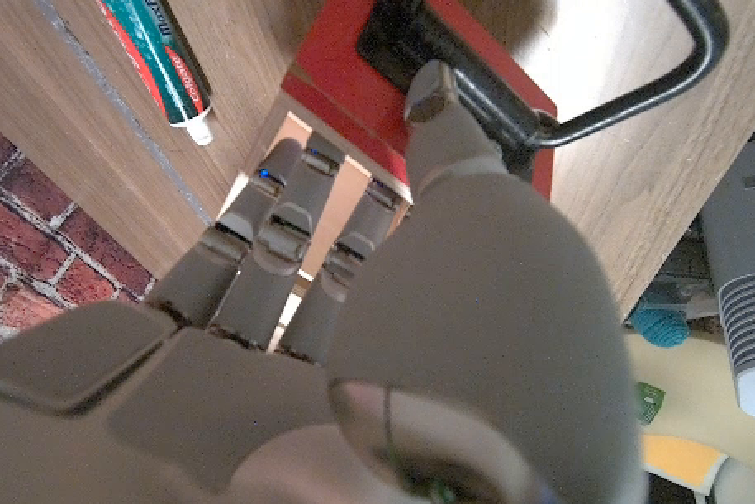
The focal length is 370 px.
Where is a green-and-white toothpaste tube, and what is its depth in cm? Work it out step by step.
Location: (132, 25)
Edge pixels: (129, 55), (172, 30)
Size in the image = √((172 - 129)² + (55 - 30)²) = 50 px
Real size ≈ 3.4 cm
Distance = focal length · real size / size in the image = 370 · 3.4 / 50 = 25.2 cm
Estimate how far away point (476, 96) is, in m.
0.131
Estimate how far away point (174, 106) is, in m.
0.274
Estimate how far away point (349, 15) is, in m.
0.121
